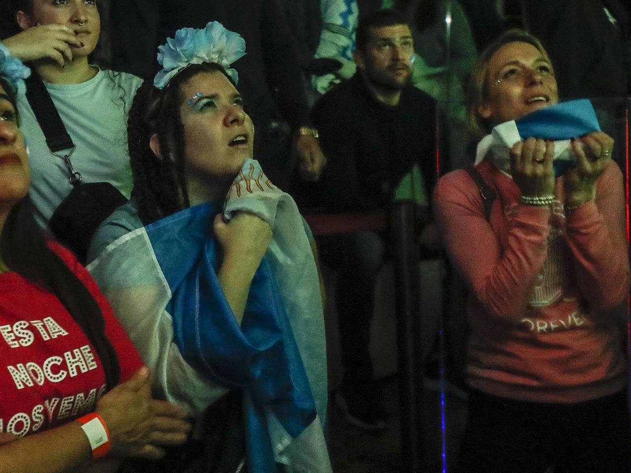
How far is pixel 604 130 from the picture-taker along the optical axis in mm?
1838

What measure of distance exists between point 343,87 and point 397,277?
858 millimetres

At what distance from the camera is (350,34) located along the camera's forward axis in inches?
102

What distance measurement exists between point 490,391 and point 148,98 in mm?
848

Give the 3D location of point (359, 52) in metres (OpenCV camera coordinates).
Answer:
(0.13, -0.53, 2.60)

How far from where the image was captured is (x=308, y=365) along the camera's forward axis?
1.56 meters

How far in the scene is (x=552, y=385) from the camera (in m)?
1.71

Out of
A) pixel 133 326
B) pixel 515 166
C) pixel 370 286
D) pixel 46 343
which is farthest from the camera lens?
pixel 370 286

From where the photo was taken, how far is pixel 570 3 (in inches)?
92.6

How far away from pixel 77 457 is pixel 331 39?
67.7 inches

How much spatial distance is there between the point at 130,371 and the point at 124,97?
0.63 metres

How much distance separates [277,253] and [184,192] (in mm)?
193

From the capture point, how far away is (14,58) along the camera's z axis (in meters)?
1.24

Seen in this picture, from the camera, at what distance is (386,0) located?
268cm

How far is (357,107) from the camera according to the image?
255cm

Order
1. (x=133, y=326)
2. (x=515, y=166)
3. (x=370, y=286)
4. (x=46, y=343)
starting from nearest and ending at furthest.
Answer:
1. (x=46, y=343)
2. (x=133, y=326)
3. (x=515, y=166)
4. (x=370, y=286)

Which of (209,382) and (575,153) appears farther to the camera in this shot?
(575,153)

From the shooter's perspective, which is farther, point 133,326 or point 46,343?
point 133,326

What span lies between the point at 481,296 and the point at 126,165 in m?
0.71

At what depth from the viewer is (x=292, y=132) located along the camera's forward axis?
218 centimetres

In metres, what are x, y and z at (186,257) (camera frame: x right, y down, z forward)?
(-0.21, 0.04, 1.47)

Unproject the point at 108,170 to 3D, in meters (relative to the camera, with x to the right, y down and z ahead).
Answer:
(-0.38, -0.12, 1.63)

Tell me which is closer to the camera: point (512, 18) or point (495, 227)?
point (495, 227)
